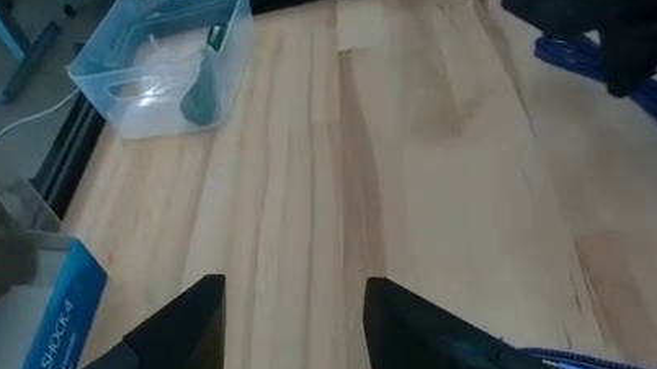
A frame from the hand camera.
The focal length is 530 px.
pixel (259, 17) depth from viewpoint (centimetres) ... 62
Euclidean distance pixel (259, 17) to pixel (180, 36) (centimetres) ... 10
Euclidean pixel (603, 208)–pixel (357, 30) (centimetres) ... 30
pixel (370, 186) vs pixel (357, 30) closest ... pixel (370, 186)
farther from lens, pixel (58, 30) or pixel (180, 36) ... pixel (58, 30)
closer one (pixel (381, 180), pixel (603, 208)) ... pixel (603, 208)
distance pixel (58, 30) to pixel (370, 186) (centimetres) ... 306
